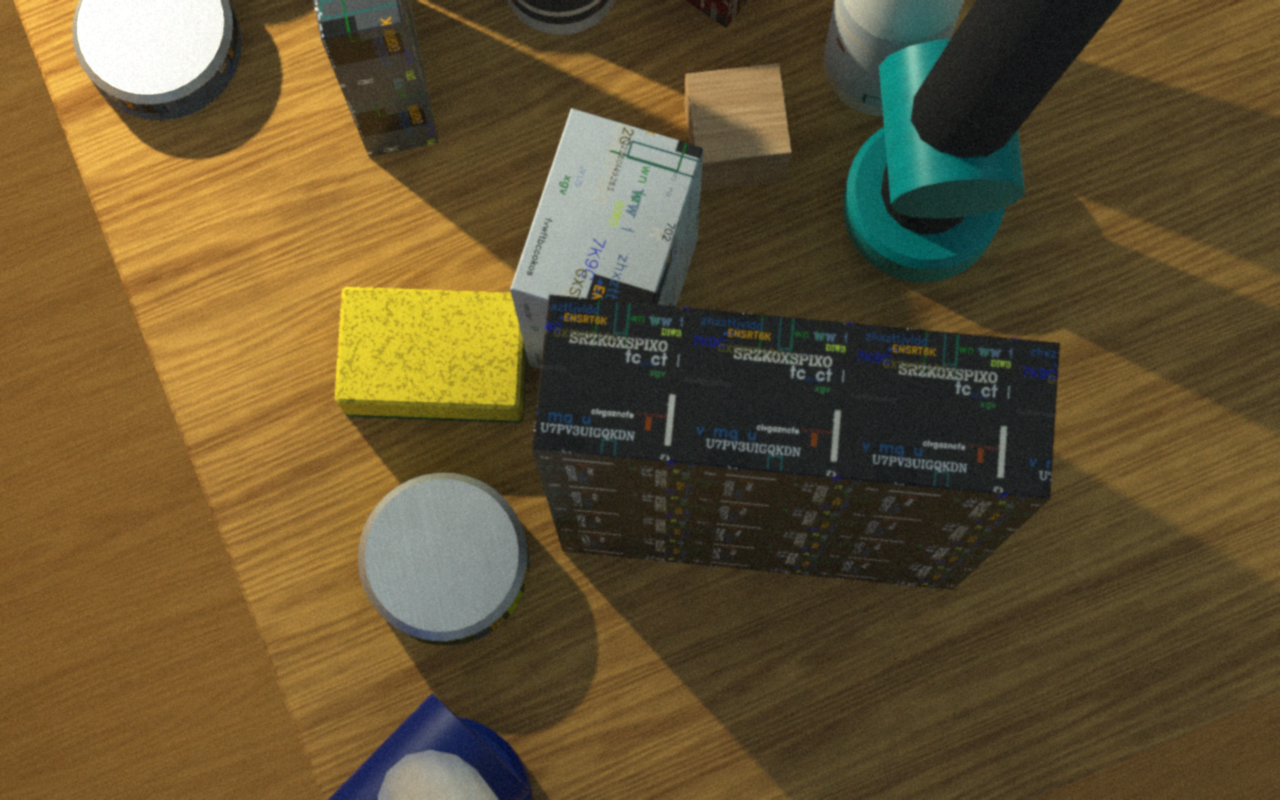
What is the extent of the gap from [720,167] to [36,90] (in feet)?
3.090

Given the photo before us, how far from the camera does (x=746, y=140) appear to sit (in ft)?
3.767

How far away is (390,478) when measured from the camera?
1163 millimetres

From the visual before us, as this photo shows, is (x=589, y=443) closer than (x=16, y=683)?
Yes

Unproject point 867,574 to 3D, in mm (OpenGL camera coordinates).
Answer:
(114, -88, -1123)

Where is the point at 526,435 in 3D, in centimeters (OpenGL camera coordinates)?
(-5.9, -1.9, -116.7)

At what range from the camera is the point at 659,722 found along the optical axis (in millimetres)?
1137

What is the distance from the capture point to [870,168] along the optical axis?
3.803ft

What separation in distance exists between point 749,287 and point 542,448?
33.7 centimetres

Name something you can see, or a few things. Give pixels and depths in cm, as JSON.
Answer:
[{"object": "box", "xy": [789, 441], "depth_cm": 86.9}, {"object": "cube", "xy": [739, 125], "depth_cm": 115.0}]

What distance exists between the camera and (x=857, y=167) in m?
1.160

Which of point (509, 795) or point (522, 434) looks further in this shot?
point (522, 434)

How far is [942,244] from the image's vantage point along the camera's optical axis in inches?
45.29

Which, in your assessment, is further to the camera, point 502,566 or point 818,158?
point 818,158

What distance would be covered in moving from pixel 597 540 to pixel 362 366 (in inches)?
5.99

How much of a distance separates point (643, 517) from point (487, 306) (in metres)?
0.182

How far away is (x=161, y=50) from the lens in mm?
1175

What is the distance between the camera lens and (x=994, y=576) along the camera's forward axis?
1.150 metres
